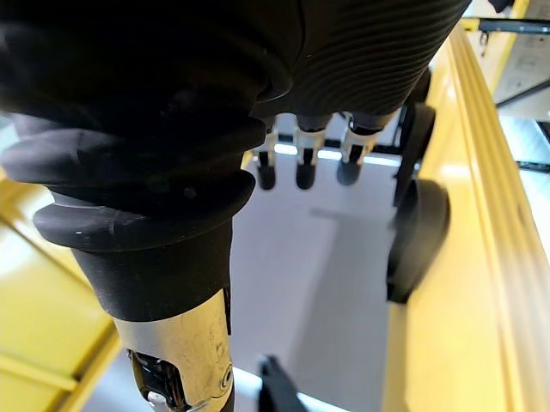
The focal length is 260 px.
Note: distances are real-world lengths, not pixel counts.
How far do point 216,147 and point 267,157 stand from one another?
4.17 inches

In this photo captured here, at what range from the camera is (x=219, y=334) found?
100mm

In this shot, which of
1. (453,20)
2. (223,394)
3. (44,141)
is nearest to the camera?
(44,141)

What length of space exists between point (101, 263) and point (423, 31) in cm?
10.5

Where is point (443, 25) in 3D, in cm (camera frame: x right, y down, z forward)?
(4.8, -5.3, 7.1)

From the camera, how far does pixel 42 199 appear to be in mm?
382

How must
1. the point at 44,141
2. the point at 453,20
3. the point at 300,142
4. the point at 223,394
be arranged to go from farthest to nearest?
1. the point at 300,142
2. the point at 223,394
3. the point at 453,20
4. the point at 44,141

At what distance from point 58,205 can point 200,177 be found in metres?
0.033

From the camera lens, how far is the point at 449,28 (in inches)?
3.00

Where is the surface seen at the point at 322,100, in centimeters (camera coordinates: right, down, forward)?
(1.8, -4.0, 8.9)

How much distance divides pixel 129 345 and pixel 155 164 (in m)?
0.070

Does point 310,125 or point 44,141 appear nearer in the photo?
point 44,141

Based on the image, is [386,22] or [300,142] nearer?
[386,22]

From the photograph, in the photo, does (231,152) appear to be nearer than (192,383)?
Yes

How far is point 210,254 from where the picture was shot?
0.256 ft

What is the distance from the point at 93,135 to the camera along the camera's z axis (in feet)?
0.166

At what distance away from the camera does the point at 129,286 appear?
0.074 m

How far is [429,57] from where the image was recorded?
81 mm

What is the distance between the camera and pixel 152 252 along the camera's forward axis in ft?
0.228

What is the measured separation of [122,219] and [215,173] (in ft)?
0.078

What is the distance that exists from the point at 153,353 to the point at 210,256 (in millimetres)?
42

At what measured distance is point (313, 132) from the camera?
14.6 centimetres

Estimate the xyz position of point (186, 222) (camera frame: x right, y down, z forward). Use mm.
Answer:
(-20, 1, 63)
